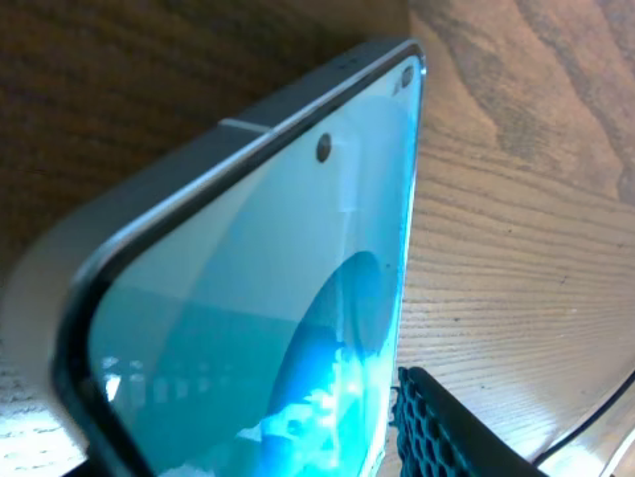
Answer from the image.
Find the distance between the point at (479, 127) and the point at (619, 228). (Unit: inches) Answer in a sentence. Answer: Measured point to point, the point at (479, 127) and the point at (619, 228) are 4.8 inches apart.
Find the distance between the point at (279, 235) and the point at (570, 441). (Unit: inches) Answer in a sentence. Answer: Measured point to point, the point at (279, 235) and the point at (570, 441) are 16.9 inches apart.
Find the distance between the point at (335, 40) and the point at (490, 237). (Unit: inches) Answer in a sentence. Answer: Measured point to point, the point at (335, 40) and the point at (490, 237) are 3.3 inches apart.
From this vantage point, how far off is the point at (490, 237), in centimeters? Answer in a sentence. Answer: Relative to the camera, the point at (490, 237) sits at a depth of 12.9 centimeters.
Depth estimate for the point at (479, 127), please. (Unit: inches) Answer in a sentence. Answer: The distance between the lens and the point at (479, 127) is 3.9 inches.
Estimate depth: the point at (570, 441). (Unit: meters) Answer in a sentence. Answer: Relative to the camera, the point at (570, 441) sits at a depth of 0.383 meters.
